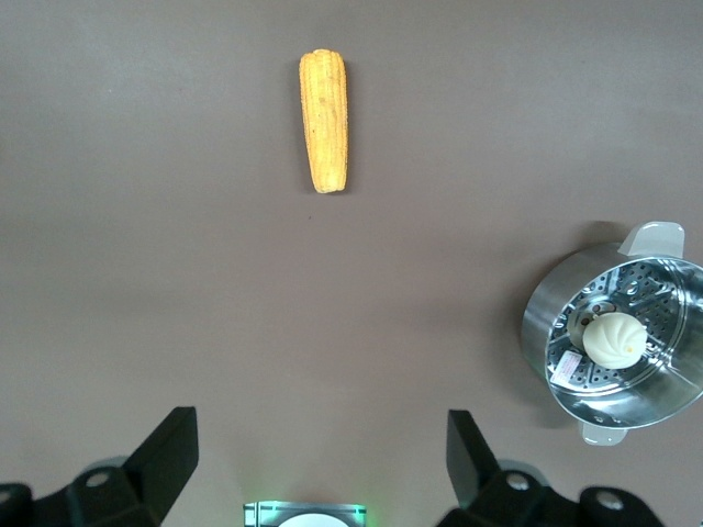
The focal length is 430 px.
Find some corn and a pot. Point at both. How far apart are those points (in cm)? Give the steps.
Corn: pixel (323, 77), depth ≈ 45.7 cm
Pot: pixel (640, 277), depth ≈ 57.8 cm
Offset across the image ≈ 48.0 cm
Depth offset = 57.8 − 45.7 = 12.1 cm
Distance = √(offset across the image² + depth offset²) = √(48.0² + 12.1²) = 49.5 cm
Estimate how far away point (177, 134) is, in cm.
51.0
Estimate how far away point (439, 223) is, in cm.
55.1
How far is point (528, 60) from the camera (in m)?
0.498
